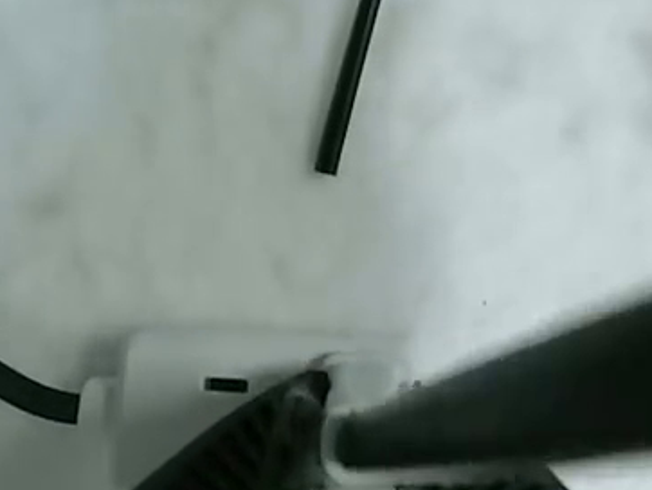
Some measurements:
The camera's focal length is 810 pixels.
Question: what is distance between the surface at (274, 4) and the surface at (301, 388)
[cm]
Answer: My estimate is 5.7 cm.

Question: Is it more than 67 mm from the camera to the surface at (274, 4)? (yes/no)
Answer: yes

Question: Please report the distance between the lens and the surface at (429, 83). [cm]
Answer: Approximately 12.1 cm.

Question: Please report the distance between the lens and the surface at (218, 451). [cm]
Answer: I'd say 11.1 cm.

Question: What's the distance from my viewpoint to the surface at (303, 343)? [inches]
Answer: Depth: 5.0 in.

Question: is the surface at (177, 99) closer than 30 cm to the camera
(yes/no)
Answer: yes

